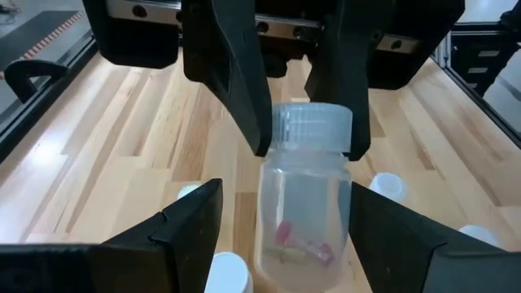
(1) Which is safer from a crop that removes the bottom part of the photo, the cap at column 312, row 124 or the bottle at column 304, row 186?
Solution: the cap
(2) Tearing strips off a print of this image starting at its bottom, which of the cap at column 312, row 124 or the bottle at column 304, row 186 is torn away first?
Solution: the bottle
